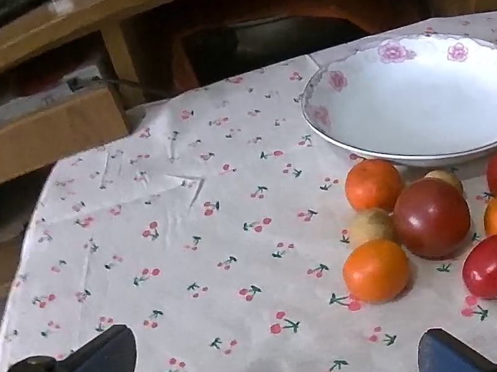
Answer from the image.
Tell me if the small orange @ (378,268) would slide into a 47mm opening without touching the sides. Yes.
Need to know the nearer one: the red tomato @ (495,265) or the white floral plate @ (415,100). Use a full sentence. Comparing how far the red tomato @ (495,265) and the white floral plate @ (415,100) are from the camera, the nearer is the red tomato.
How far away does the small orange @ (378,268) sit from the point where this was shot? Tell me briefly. The depth of the small orange @ (378,268) is 22.5cm.
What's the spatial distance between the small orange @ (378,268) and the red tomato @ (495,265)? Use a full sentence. In the real scene, the small orange @ (378,268) and the red tomato @ (495,265) are separated by 6.0cm, point to point.
